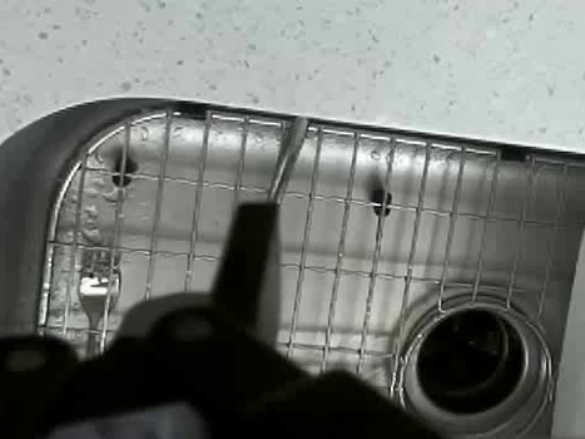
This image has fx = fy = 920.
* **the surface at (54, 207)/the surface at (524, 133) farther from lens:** The surface at (54, 207)
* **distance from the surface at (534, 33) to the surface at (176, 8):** 6.9 inches
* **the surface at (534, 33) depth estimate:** 17.6 inches
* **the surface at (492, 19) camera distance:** 17.4 inches
